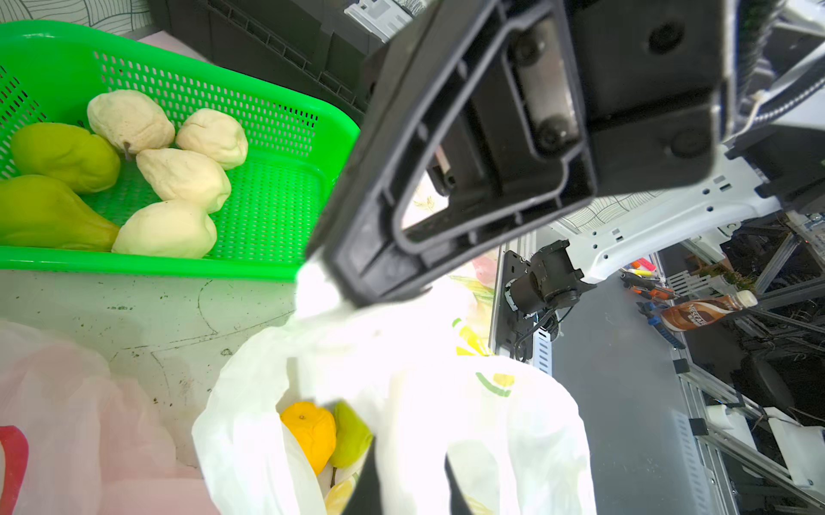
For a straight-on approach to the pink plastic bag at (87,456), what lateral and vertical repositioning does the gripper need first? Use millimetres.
216mm to the left and 117mm down
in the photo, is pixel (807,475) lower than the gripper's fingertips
yes
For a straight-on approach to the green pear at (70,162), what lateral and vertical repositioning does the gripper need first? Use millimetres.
330mm to the left and 32mm up
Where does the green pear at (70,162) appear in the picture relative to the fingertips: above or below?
above
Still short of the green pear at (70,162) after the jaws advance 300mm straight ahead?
no
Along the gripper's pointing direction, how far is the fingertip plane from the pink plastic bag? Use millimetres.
around 53mm
